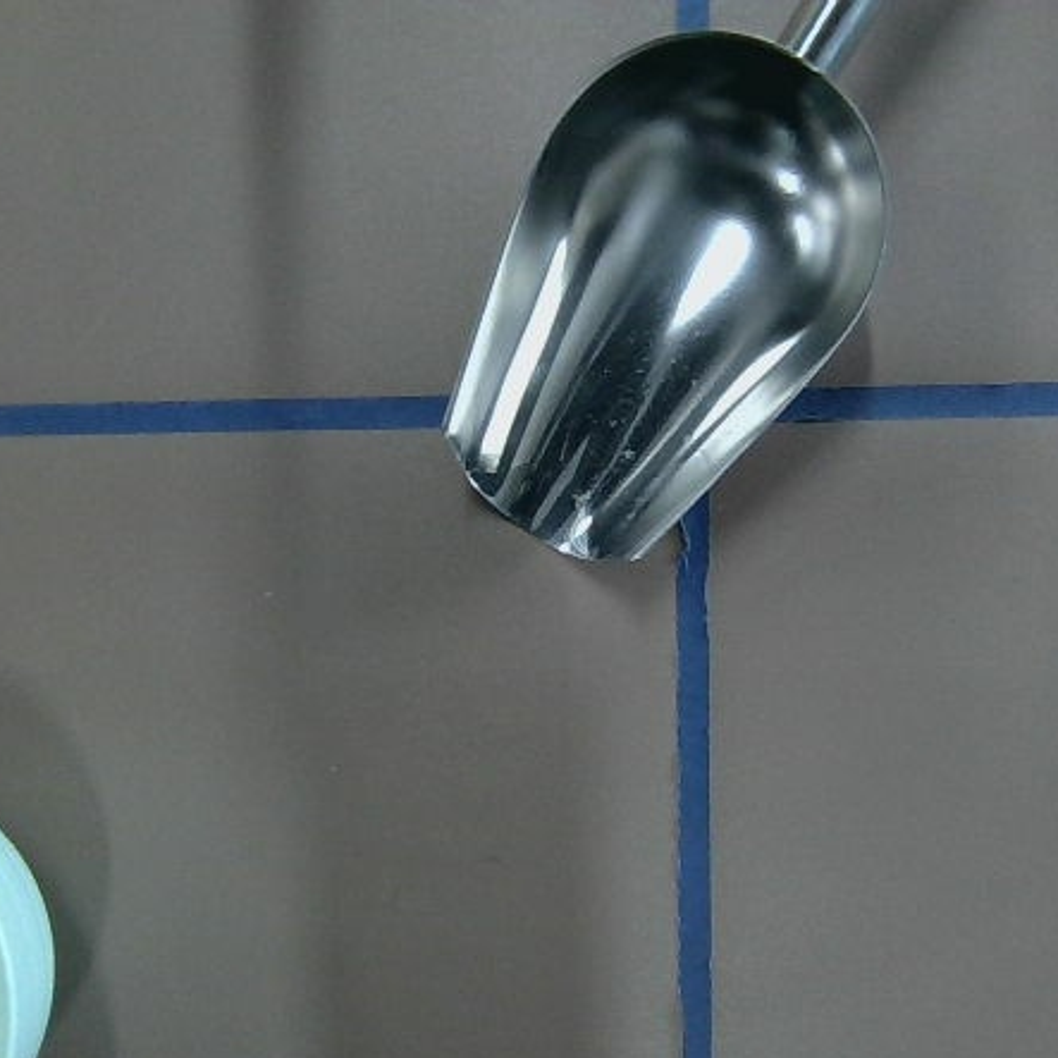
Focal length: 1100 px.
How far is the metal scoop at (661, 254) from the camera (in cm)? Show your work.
Physical size: about 9.6 cm
Opposite edges: (523, 200), (850, 328)
Size in the image = sqrt((850 - 523)^2 + (328 - 200)^2) = 351 px
Distance = focal length * physical size / size in the image = 1100 * 9.6 / 351 = 30.1 cm
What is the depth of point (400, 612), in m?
0.342
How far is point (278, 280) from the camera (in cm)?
34.5
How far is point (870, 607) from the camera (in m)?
0.329
